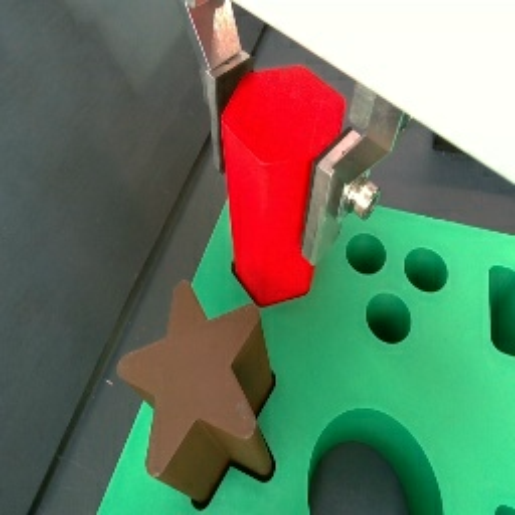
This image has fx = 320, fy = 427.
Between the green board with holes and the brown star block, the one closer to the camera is the brown star block.
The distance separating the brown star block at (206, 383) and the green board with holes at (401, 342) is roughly 10.1 centimeters.
